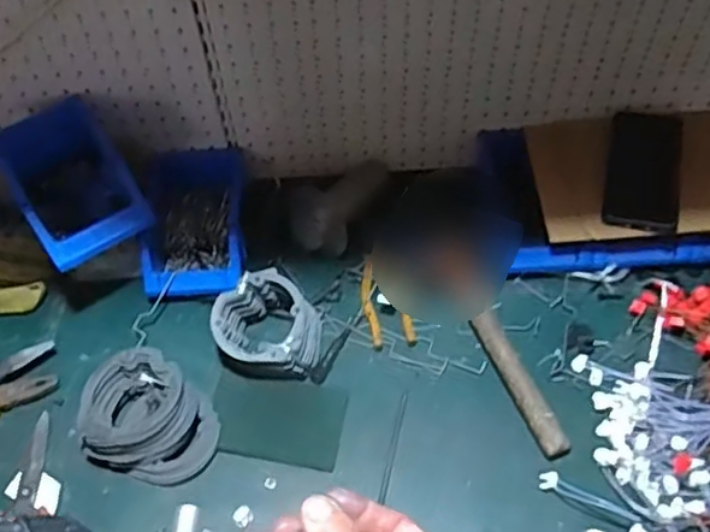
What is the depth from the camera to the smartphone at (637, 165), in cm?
82.3
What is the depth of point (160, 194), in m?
0.850
